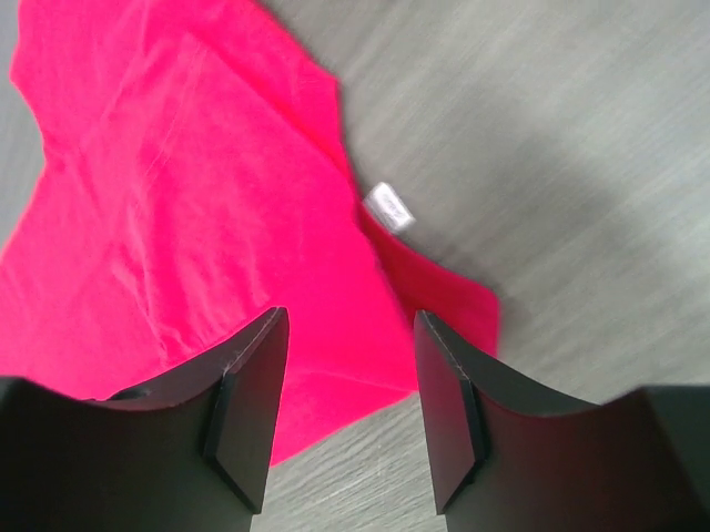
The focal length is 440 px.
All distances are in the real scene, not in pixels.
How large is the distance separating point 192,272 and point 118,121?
129mm

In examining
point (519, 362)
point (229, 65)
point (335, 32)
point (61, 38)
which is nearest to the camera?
point (519, 362)

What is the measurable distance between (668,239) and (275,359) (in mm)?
151

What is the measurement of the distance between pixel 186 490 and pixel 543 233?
16.5 centimetres

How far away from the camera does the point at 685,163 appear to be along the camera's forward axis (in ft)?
0.512

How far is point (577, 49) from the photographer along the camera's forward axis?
0.167 meters

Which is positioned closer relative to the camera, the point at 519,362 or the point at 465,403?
the point at 465,403

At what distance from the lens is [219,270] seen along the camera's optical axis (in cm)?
28.6

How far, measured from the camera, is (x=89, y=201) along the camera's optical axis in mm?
354

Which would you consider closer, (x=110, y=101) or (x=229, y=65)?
(x=229, y=65)

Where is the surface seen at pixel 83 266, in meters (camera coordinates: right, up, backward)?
(-0.237, -0.001, -0.374)

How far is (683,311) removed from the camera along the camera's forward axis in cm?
16.3

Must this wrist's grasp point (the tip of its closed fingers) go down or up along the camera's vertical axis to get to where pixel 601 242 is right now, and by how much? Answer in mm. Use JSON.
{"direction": "up", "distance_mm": 27}

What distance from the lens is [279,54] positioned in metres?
0.234

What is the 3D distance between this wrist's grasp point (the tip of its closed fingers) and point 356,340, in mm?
89

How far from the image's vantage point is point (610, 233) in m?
0.171

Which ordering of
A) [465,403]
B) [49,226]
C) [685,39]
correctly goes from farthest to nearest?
[49,226]
[685,39]
[465,403]

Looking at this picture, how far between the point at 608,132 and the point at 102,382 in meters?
0.427

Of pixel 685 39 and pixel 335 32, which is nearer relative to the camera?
pixel 685 39

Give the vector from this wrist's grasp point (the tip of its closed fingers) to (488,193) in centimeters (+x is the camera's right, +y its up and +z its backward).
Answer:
(6.1, 5.0, -4.4)

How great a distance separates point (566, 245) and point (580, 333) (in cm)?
3.8

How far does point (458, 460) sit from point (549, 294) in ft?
0.406

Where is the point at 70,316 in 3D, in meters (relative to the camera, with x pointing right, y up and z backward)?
(-0.266, -0.047, -0.400)

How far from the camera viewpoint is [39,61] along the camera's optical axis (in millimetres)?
356

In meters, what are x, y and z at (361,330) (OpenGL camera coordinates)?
(0.002, -0.035, -0.234)

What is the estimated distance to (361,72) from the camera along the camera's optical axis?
0.215 metres

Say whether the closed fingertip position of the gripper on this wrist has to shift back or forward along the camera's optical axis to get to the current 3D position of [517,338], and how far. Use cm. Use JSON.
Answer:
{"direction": "forward", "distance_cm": 4.8}
